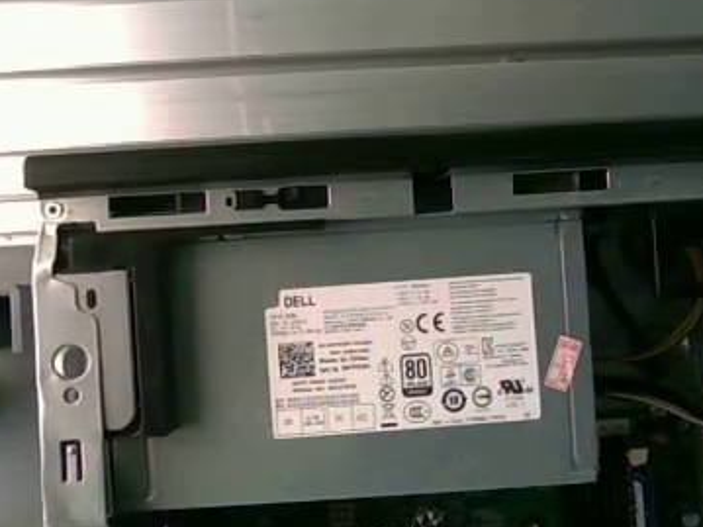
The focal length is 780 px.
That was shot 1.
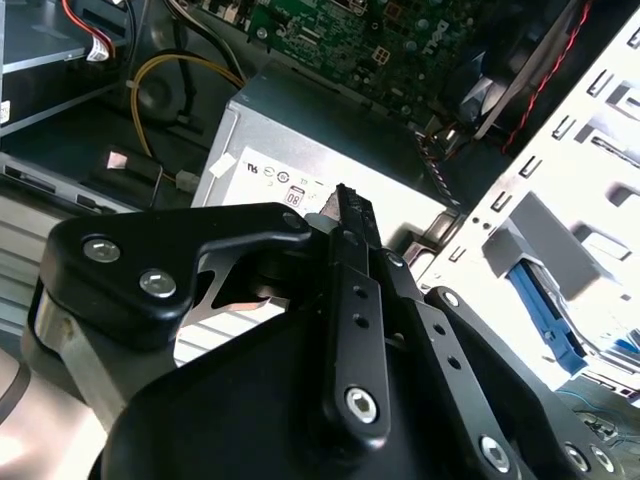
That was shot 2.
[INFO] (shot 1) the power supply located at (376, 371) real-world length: 11.9 cm
